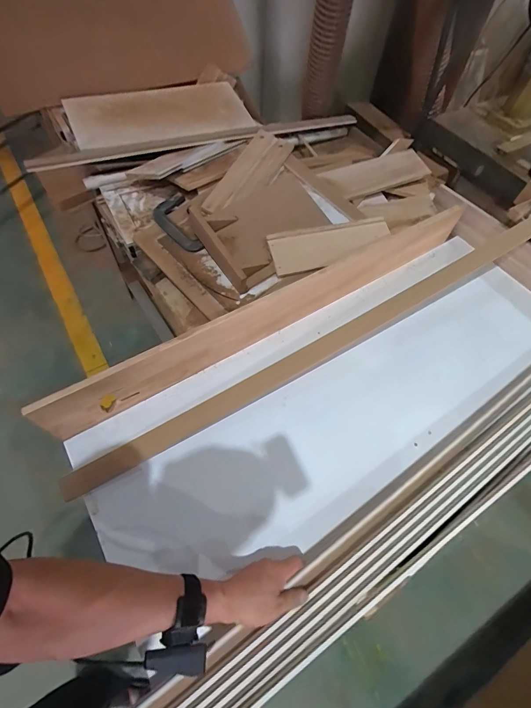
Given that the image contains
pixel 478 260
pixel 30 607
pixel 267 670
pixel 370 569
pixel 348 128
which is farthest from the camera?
pixel 348 128

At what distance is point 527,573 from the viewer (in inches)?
48.66

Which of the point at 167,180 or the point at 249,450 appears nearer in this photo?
the point at 249,450

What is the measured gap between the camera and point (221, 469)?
0.645 meters

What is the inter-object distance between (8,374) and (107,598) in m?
2.039

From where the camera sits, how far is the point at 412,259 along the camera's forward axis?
0.971m

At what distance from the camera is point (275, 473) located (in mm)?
646

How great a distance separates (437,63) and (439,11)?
0.123 metres

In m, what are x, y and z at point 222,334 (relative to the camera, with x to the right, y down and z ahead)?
(-0.087, -0.039, 0.670)

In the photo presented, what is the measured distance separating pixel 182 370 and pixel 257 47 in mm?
2306

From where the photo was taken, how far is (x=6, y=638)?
0.316 m

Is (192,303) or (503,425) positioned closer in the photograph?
(503,425)

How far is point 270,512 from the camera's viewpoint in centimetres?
60.9

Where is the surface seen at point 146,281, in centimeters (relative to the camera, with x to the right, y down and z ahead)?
(-33.5, -20.3, 93.0)

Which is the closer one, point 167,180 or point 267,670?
point 267,670

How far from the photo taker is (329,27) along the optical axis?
117.1 centimetres

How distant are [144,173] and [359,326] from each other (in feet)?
2.853

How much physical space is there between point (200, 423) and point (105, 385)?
0.633 ft

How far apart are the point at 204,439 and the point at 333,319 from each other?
432 mm

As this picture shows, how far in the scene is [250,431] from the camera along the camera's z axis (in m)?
0.675

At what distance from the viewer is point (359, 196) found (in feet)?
3.337

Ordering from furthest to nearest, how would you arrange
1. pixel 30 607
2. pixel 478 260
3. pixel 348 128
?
pixel 348 128, pixel 478 260, pixel 30 607

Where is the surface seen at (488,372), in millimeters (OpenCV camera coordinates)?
(538, 44, 799)
